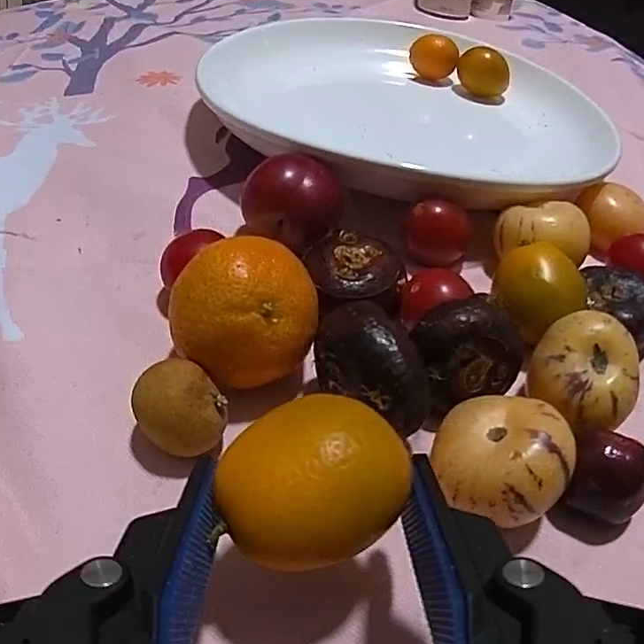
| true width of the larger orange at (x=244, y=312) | 5 cm |
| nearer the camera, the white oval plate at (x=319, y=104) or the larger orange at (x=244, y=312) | the larger orange |
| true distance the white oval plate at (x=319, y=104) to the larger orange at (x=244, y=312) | 21 cm |
